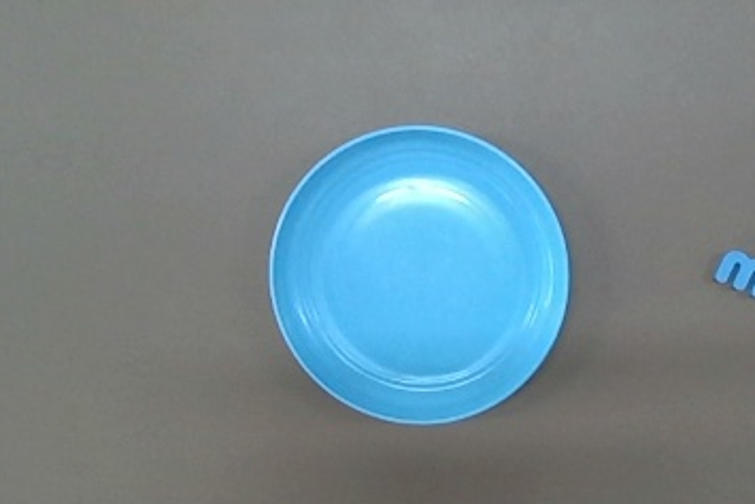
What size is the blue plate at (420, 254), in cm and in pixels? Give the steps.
Real size ≈ 19.6 cm
Opposite edges: (271, 274), (568, 274)
Size in pixels = 568 − 271 = 297 px
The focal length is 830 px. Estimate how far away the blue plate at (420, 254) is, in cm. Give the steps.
Depth = focal length × real size / size in pixels = 830 × 19.6 / 297 = 54.8 cm
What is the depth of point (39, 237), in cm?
57.2
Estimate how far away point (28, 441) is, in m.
0.59
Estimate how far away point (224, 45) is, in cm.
54.8
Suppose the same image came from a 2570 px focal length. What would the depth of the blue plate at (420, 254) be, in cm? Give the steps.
Depth = focal length × real size / size in pixels = 2570 × 19.6 / 297 = 169.6 cm
